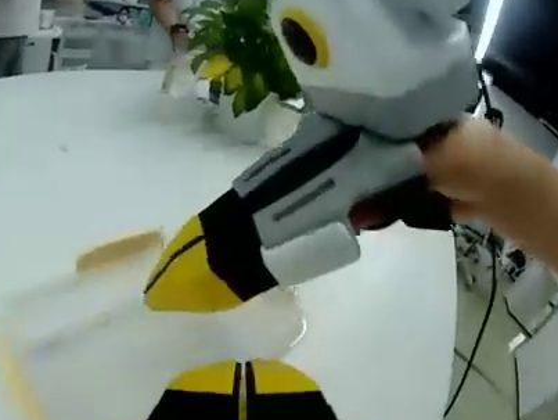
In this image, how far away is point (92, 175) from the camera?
1.061 feet

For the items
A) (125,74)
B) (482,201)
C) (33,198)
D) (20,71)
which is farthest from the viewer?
(20,71)

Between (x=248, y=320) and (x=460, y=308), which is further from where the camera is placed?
(x=460, y=308)

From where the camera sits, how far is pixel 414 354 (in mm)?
292

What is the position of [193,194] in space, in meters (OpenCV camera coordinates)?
(-0.114, -0.021, 0.379)

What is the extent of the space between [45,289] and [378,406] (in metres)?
0.315

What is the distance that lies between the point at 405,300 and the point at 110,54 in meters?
2.908

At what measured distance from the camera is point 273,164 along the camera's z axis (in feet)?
0.485

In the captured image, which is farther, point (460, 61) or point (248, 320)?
point (248, 320)

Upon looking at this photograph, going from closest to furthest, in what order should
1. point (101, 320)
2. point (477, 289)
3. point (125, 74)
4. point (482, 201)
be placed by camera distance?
point (482, 201)
point (101, 320)
point (125, 74)
point (477, 289)

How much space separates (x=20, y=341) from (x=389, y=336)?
0.364 meters

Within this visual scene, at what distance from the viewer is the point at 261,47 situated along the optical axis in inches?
18.44

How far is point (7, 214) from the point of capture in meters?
0.209

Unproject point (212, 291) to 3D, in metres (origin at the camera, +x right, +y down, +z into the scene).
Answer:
(-0.025, 0.032, 0.108)

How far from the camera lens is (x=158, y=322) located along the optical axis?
0.208 metres

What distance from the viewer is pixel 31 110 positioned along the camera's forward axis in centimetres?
40.3

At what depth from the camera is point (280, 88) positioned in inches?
20.84

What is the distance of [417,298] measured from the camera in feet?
1.287

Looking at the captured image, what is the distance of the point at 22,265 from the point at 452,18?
330 millimetres

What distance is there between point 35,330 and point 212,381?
0.559 feet

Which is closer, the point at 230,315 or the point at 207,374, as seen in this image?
the point at 207,374

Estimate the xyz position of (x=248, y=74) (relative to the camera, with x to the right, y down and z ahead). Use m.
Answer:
(-0.049, -0.244, 0.483)

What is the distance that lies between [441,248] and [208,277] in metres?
0.647
